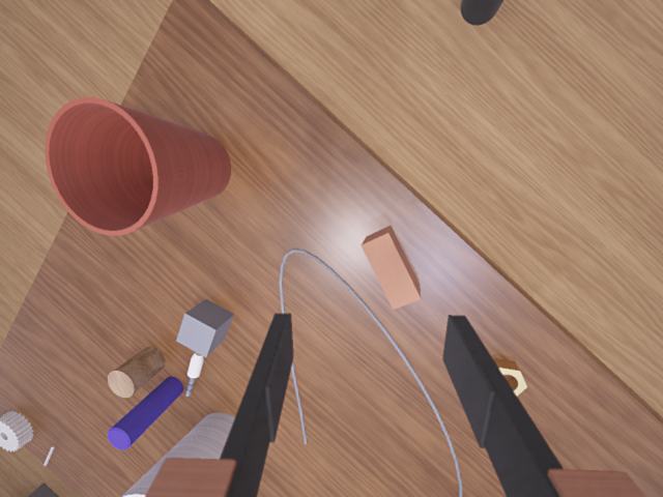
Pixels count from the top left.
**Estimate, in the real 3D scene, the distance from the cylinder at <144, 413> to the block at <392, 267>. Give it in centimeters.**
27.2 centimetres

**Give me the range from the camera to the cylinder at <144, 413>. Give it in centimeters.**
The camera is 30.9 centimetres from the cylinder at <144, 413>.

**distance from camera to point <542, 199>, in centimeters?**
87.4 centimetres or so.

**Camera distance of the block at <392, 267>, in centimeters?**
I'd estimate 23.9 centimetres.

